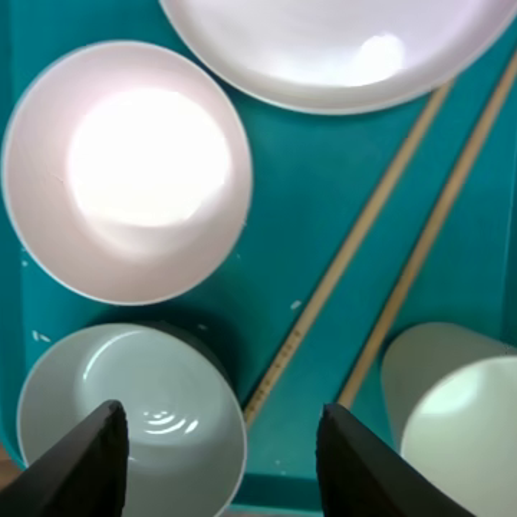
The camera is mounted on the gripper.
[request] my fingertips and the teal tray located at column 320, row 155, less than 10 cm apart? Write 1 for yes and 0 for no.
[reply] 0
